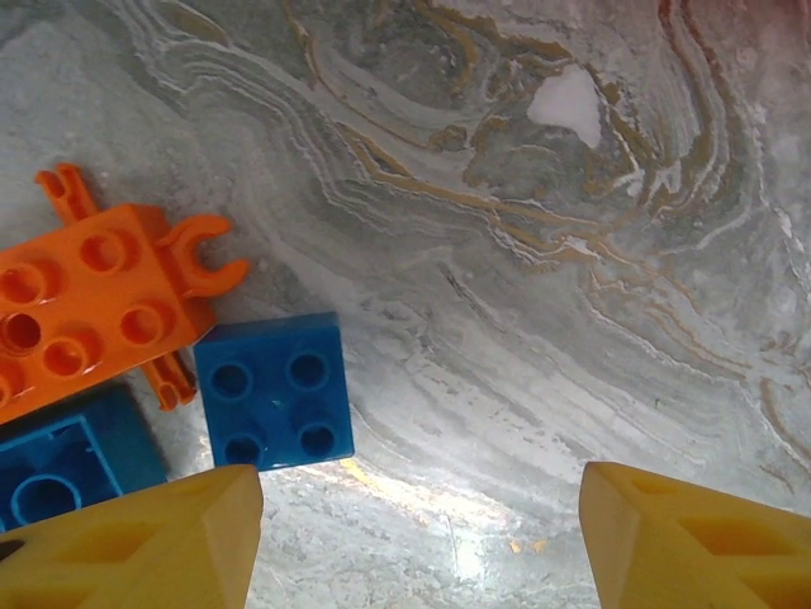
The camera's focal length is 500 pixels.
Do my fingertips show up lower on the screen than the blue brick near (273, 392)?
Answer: Yes
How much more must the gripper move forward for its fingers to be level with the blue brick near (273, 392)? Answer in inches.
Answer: 0.8
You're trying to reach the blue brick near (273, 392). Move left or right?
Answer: left
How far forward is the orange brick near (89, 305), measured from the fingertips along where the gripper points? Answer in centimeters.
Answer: 2.1
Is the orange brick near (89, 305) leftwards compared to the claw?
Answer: Yes
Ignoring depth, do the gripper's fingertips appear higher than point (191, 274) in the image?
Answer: No
